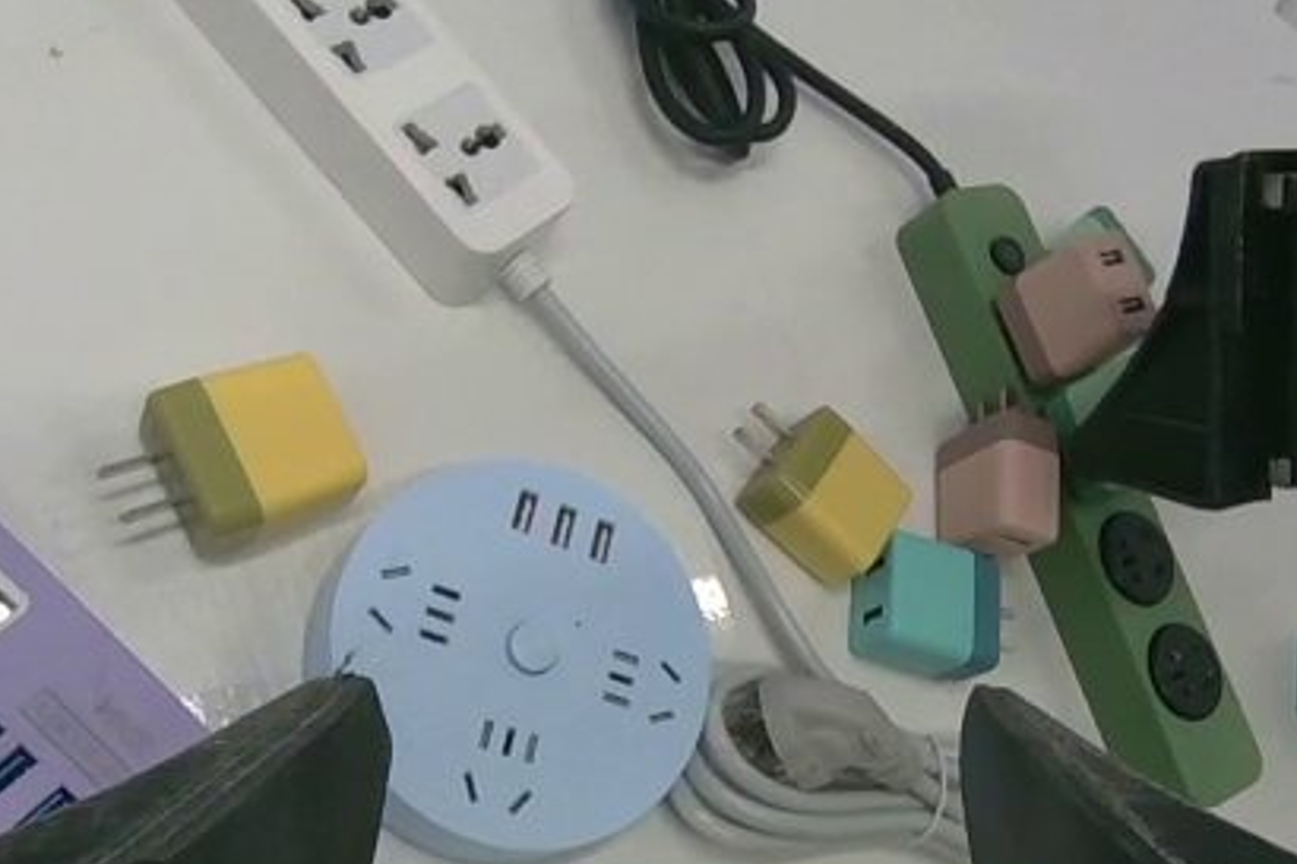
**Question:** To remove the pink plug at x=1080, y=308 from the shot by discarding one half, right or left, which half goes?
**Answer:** Right

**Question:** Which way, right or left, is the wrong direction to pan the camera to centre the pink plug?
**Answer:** Left

